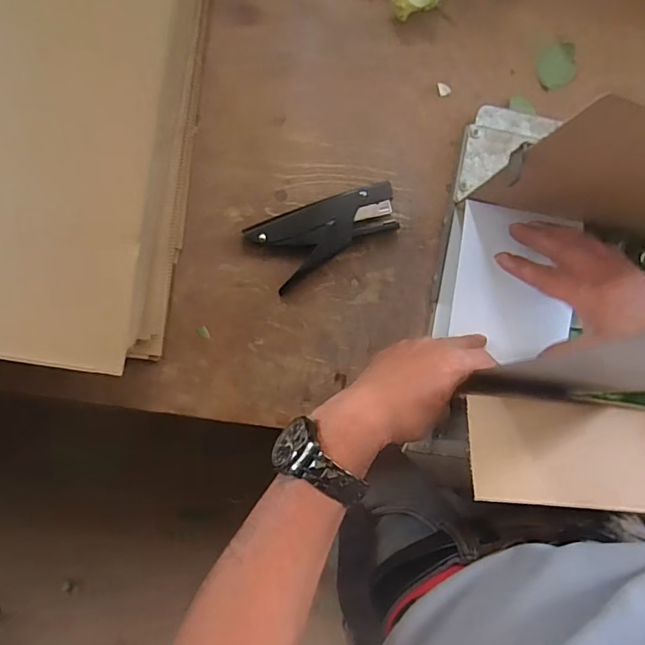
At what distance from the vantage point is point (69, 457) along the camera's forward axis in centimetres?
155.0

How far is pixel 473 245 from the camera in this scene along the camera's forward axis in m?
0.46

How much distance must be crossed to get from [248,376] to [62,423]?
50.13 inches

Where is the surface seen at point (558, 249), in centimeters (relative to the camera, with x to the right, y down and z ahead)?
(20.4, -6.1, 41.1)

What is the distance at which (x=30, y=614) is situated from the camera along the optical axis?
1248 millimetres

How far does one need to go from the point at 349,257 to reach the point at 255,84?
19.9 centimetres

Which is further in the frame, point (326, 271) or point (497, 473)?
point (326, 271)

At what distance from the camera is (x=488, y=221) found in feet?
1.50

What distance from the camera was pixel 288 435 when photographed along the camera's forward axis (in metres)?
0.34

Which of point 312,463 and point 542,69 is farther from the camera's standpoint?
point 542,69

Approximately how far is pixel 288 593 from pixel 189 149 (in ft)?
1.37

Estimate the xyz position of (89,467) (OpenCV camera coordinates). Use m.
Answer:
(-0.739, 0.473, 1.579)

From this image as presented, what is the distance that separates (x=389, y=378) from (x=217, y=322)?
0.811 feet

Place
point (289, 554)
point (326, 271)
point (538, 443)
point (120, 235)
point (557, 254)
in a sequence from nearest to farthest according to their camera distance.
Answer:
point (289, 554), point (538, 443), point (557, 254), point (120, 235), point (326, 271)

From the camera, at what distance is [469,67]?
530 millimetres

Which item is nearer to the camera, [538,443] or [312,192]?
[538,443]

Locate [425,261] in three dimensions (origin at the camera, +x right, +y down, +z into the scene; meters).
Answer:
(0.113, -0.063, 0.526)

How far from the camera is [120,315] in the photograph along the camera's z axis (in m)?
0.45

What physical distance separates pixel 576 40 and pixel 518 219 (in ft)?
0.74

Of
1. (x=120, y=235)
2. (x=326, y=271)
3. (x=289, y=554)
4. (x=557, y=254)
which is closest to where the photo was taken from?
(x=289, y=554)

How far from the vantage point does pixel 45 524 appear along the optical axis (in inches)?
58.29

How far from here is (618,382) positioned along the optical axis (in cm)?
34.4

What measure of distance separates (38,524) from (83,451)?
239 millimetres
